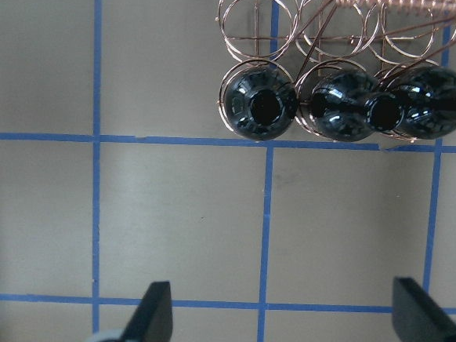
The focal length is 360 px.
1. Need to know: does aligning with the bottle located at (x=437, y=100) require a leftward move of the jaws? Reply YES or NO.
NO
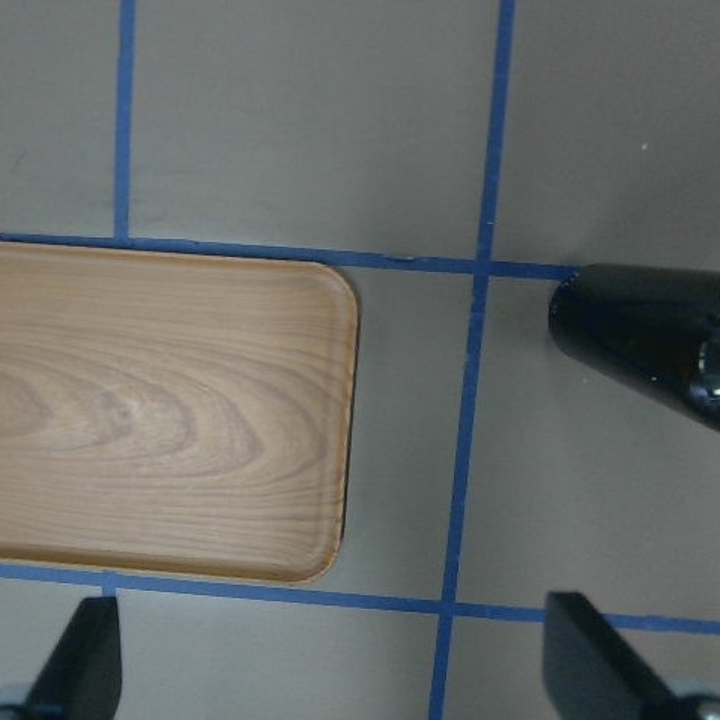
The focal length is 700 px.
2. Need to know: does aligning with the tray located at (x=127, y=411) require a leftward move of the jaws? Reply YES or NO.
YES
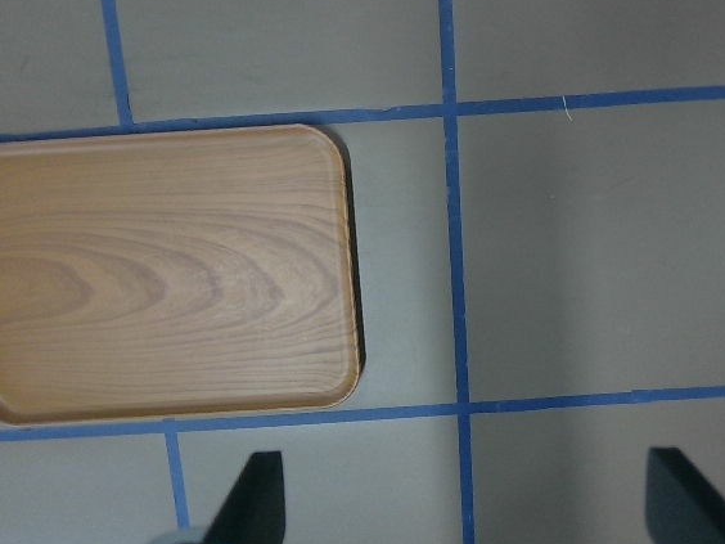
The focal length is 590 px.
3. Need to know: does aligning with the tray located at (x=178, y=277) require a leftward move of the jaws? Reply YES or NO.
YES
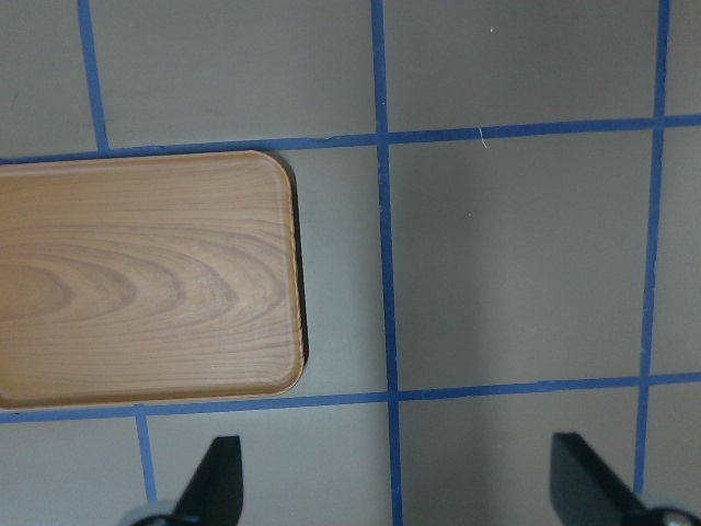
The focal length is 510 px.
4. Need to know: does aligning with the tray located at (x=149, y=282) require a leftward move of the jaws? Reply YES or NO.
YES
